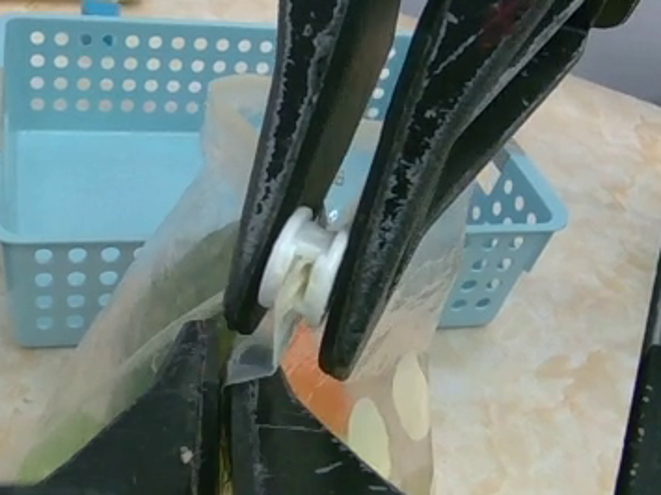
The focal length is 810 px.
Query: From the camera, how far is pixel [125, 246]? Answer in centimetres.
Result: 35.4 centimetres
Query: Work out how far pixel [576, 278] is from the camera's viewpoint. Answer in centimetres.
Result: 54.1 centimetres
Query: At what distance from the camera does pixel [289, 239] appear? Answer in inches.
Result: 4.5 inches
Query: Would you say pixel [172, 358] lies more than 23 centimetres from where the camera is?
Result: nope
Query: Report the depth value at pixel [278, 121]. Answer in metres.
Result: 0.110 metres
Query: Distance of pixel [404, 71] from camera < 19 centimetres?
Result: yep
